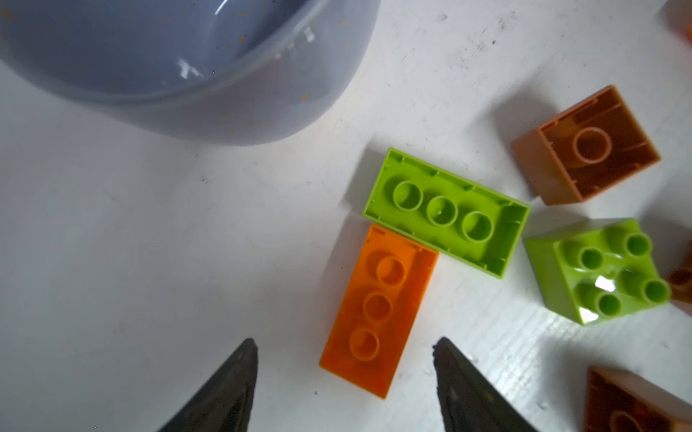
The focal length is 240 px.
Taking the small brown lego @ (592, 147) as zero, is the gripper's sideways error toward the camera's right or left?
Left

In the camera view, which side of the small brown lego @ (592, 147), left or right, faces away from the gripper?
Right

